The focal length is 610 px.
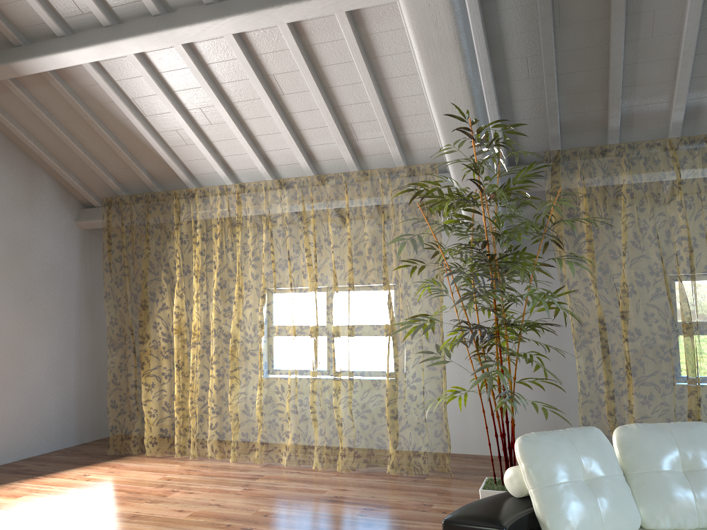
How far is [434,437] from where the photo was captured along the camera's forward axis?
11951mm

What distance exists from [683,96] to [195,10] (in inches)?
135

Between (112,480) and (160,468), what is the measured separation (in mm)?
457

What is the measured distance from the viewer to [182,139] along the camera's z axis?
5525 millimetres

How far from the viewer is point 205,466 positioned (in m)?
5.43

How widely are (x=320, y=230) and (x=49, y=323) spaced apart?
8346 millimetres

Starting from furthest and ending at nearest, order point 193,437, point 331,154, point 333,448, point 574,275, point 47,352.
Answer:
point 193,437 → point 333,448 → point 47,352 → point 331,154 → point 574,275

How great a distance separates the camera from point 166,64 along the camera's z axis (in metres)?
4.77

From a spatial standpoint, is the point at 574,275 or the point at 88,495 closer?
the point at 574,275

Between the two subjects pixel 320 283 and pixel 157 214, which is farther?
pixel 157 214

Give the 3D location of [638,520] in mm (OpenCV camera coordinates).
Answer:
(1169, 1047, 2506)

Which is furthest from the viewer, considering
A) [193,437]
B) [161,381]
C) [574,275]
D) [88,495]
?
[193,437]

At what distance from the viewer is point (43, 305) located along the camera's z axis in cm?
616

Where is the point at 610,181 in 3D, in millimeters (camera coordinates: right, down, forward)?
(4340, -1416, 10333)

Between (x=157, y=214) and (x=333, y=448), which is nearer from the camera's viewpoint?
(x=333, y=448)

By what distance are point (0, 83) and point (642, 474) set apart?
18.2 feet

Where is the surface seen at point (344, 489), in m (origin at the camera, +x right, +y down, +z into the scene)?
(-0.06, 1.69, 4.60)

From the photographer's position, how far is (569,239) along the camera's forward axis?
10.9 m

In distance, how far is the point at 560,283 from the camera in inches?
423

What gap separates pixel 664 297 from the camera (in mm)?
9734

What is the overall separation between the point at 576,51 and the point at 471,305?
202 centimetres

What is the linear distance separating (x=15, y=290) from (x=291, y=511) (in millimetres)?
3601

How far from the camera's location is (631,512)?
249cm
